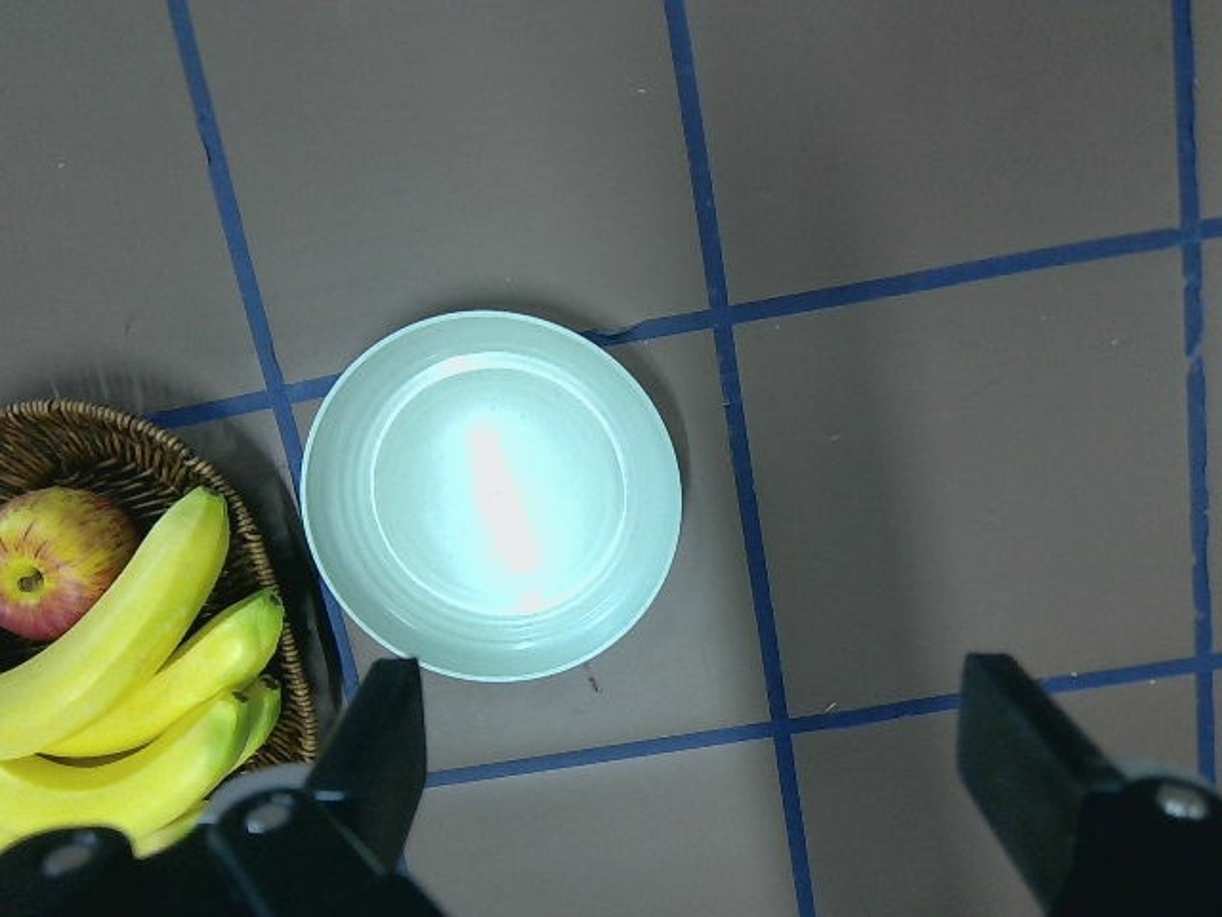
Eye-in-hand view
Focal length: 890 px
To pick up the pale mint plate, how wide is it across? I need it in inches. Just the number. 8
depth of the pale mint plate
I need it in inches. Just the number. 19
